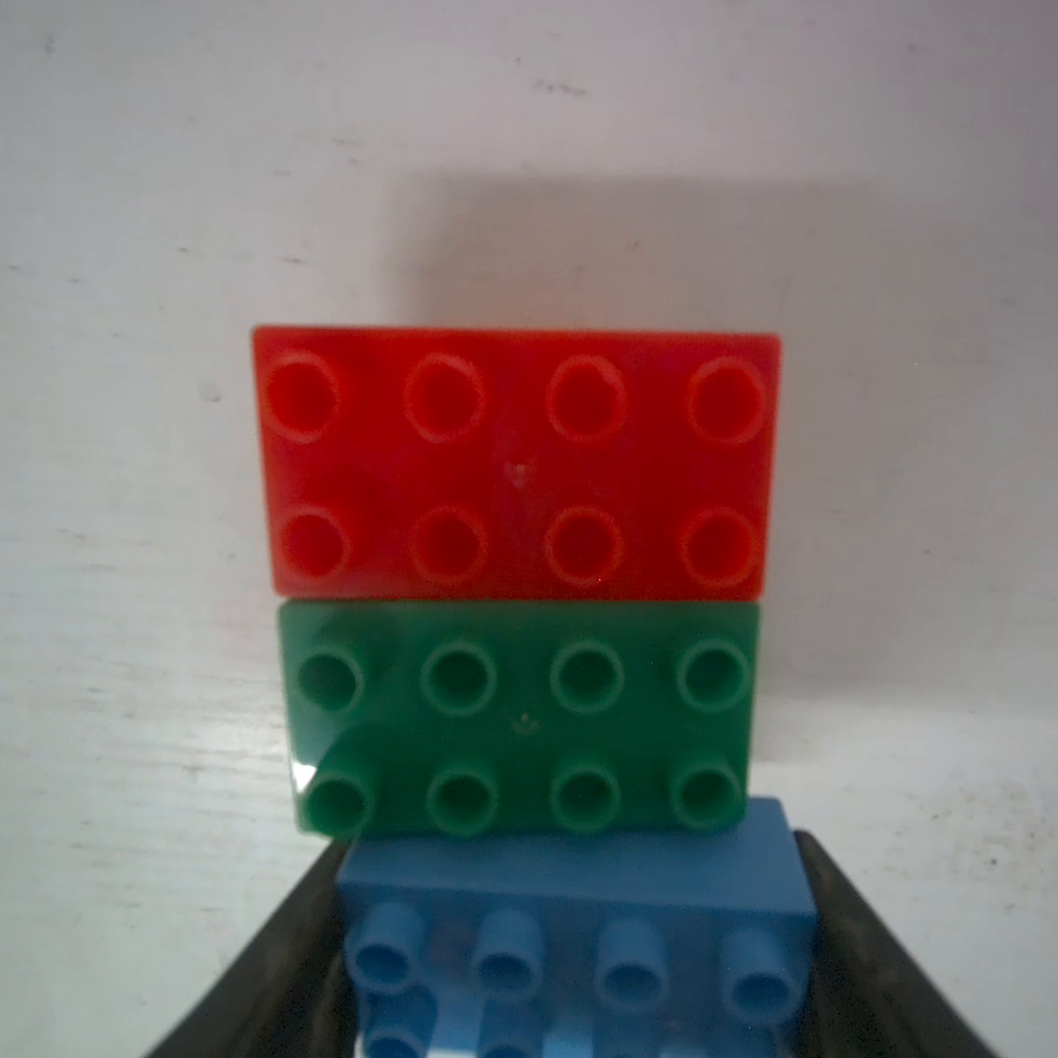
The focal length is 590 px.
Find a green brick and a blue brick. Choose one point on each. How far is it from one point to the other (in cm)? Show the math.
Green brick: pixel (473, 718), depth ≈ 7.1 cm
Blue brick: pixel (526, 945), depth ≈ 6.6 cm
Gap across the image ≈ 2.3 cm
Depth gap = 7.1 − 6.6 = 0.5 cm
Straight-line distance = √(gap across the image² + depth gap²) = √(2.3² + 0.5²) = 2.4 cm
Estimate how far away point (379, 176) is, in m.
0.100
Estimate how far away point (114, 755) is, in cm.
11.9
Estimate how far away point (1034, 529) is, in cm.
12.0
